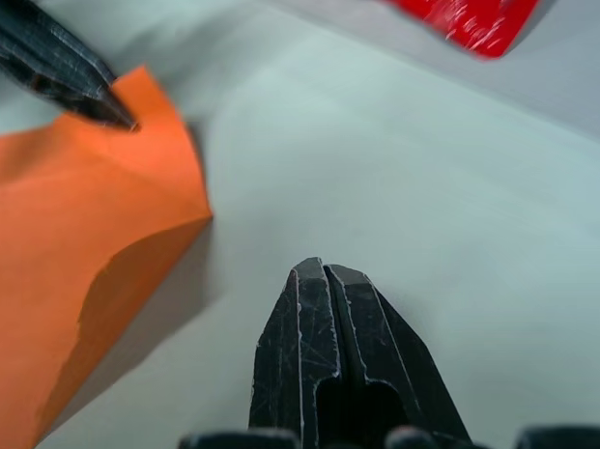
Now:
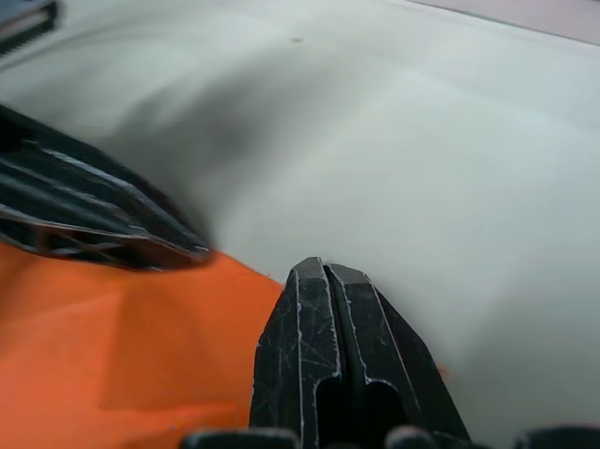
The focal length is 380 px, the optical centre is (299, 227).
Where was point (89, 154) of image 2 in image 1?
moved
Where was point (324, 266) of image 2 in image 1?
on the gripper
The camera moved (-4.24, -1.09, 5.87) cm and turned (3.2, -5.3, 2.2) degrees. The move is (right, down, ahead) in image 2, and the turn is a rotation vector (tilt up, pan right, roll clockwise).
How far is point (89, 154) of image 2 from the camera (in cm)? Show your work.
Same point in image 1: it moved, so can't triangulate
Depth by eye: about 9.8 cm
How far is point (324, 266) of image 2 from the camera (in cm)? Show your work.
Same point in image 1: it moves with the camera, so can't triangulate
Depth by eye: about 8.4 cm
